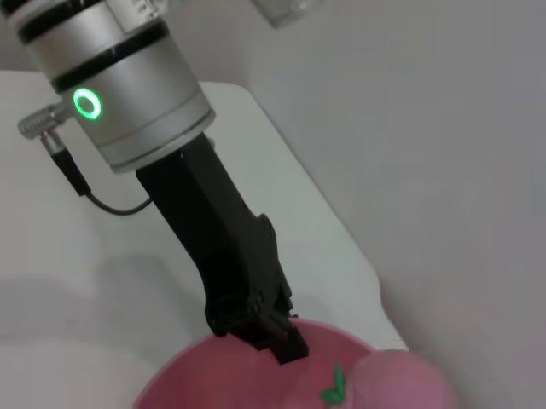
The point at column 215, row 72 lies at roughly 84.1 cm from the camera.
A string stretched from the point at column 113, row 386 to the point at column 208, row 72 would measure 59.3 cm.
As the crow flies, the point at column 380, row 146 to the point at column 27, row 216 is 35.4 cm.
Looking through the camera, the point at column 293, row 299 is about 50.5 cm away.
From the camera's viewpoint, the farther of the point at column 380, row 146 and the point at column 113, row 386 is the point at column 380, row 146.
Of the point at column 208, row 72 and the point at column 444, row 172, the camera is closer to the point at column 444, row 172.
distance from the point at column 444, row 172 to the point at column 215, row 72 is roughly 47.8 cm
